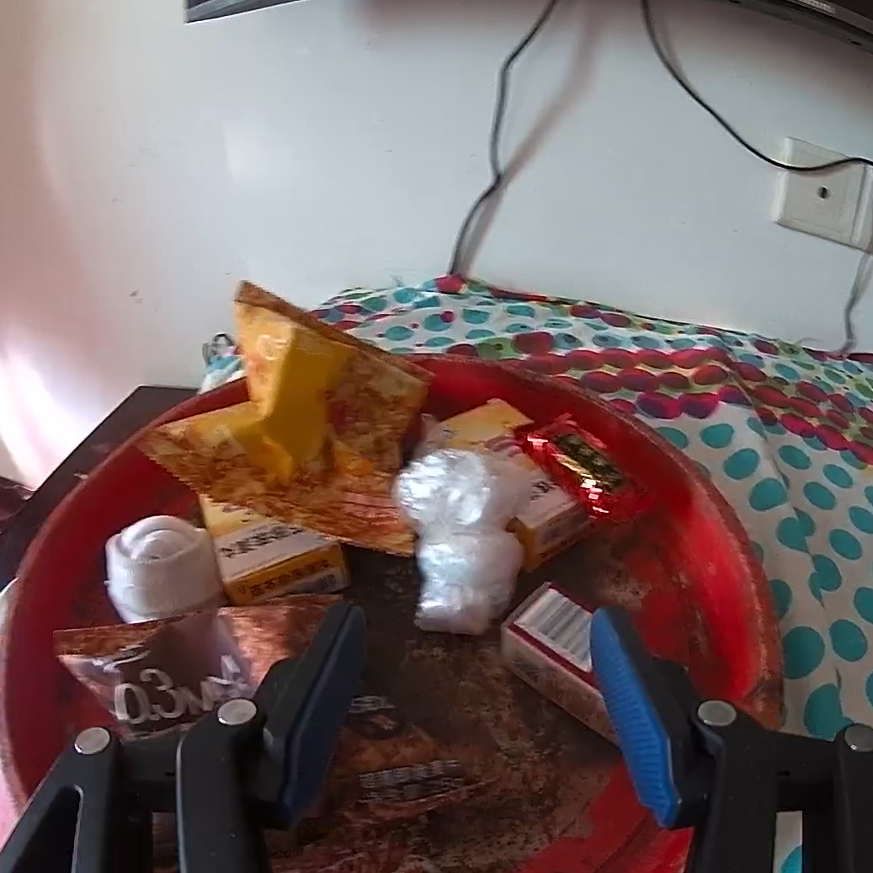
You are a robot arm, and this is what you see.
Quick check: how far is the wall socket at [833, 204] from the red foil packet at [561, 448]? No need to be exact. Say it as you would aloud.
Three hundred eighty-four millimetres.

The red foil packet at [561, 448]: how long? No need to be exact. Say it as you would aloud.
Fifty-eight millimetres.

teleop here, will the red foil packet at [561, 448] fit between the pads at 10 millimetres open? True or false?
False.

